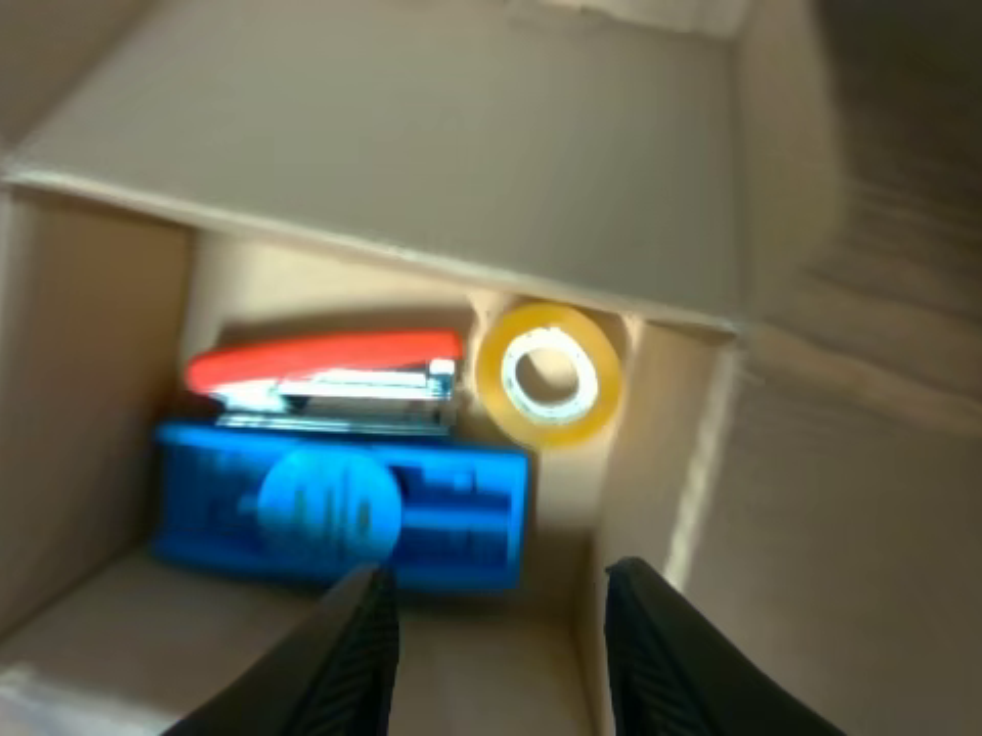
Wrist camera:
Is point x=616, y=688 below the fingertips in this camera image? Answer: yes
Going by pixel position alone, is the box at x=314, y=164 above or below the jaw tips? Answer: above
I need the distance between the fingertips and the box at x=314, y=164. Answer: ~13.4 centimetres
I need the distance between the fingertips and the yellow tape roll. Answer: ~16.7 centimetres
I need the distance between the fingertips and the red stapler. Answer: ~17.1 centimetres
